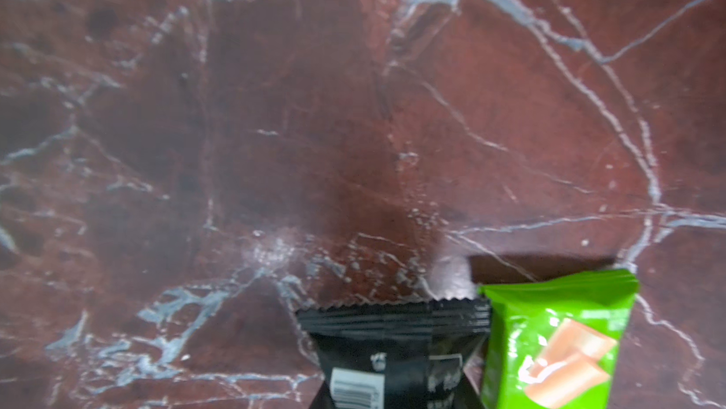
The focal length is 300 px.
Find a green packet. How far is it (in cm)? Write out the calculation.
Pixel: (561, 320)
Edge pixels: (484, 373), (613, 371)
Span in pixels = √((613 − 484)² + (373 − 371)²) = 129 px
True span ≈ 4.2 cm
Distance from the camera = focal length × true span / span in pixels = 300 × 4.2 / 129 = 9.8 cm
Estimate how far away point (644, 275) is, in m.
0.111
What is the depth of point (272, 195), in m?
0.093
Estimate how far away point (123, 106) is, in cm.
8.4
